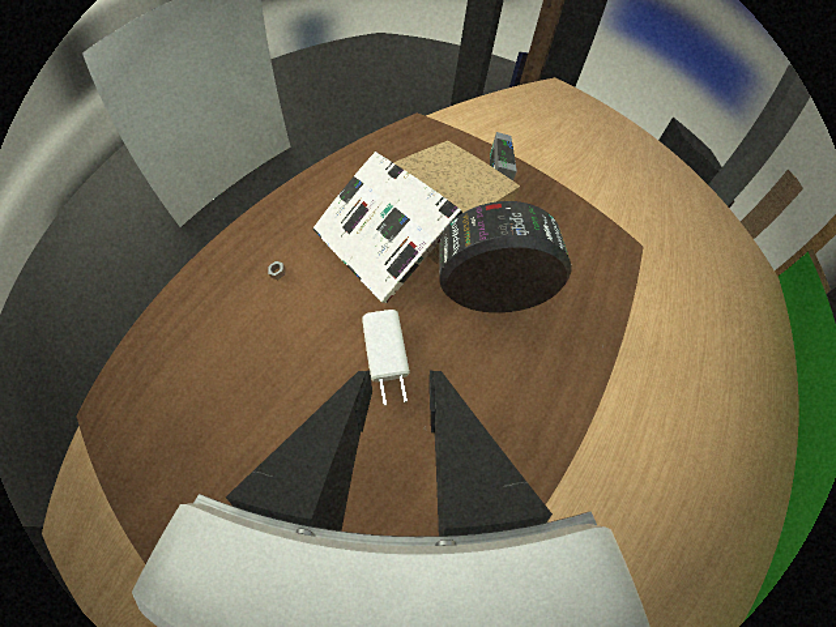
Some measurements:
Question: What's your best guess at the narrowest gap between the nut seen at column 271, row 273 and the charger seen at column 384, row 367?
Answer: approximately 8 centimeters

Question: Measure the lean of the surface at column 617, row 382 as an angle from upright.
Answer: approximately 90 deg

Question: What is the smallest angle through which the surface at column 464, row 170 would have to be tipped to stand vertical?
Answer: approximately 90 deg

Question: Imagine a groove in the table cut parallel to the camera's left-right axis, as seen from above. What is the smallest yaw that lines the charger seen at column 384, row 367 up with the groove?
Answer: approximately 78 deg

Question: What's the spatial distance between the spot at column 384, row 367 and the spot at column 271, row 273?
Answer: approximately 12 centimeters

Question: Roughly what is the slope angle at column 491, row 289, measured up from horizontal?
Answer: approximately 90 deg

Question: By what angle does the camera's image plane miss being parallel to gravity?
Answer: approximately 64 deg

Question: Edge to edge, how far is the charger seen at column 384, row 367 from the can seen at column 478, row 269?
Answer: approximately 3 centimeters

